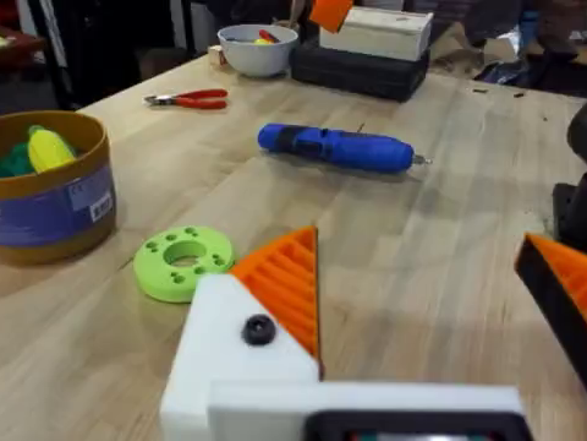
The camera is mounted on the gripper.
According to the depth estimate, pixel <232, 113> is 72.6cm from the camera.
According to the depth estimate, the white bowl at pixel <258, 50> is 80.3cm from the camera.
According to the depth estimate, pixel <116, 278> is 40.9cm from the camera.
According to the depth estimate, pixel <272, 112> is 72.9cm from the camera.
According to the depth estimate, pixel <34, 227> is 39.0cm from the camera.
